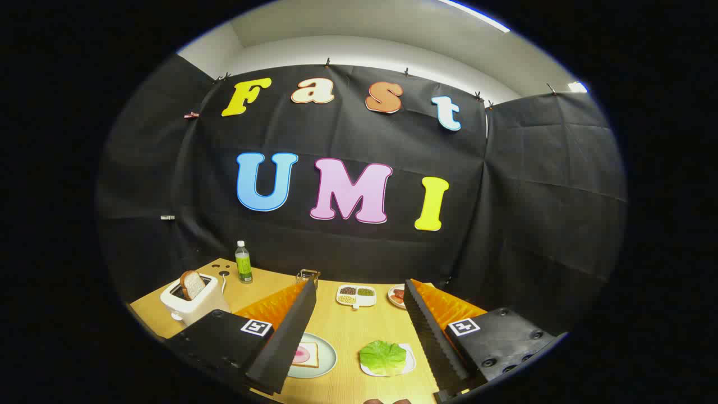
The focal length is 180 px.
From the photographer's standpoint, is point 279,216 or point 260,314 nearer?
point 260,314

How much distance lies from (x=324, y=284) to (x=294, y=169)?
625mm

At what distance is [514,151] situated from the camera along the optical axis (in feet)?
2.456

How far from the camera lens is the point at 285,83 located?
748 mm

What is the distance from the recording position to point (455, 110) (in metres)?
0.907

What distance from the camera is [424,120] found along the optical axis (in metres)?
0.875

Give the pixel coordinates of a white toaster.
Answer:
[193,303]

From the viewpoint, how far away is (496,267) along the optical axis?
2.474 feet

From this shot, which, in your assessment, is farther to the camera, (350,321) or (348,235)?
(348,235)

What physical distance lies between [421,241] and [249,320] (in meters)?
0.922

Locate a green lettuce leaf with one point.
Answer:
(382, 357)

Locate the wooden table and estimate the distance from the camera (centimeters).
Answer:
(348, 325), 48.2 centimeters

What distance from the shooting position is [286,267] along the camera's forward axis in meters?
0.828

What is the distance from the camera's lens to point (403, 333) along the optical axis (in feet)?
1.481

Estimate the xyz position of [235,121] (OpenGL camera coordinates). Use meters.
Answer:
(-0.718, 0.567, -0.728)

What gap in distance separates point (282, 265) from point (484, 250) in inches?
43.16

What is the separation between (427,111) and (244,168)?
1.054m

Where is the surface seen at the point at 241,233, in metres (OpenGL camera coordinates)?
(-0.629, -0.142, -0.791)

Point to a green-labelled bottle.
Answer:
(243, 262)

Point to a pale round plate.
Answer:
(327, 359)

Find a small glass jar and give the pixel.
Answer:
[307,275]

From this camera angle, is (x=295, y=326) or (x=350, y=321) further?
(x=350, y=321)

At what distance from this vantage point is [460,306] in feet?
0.288
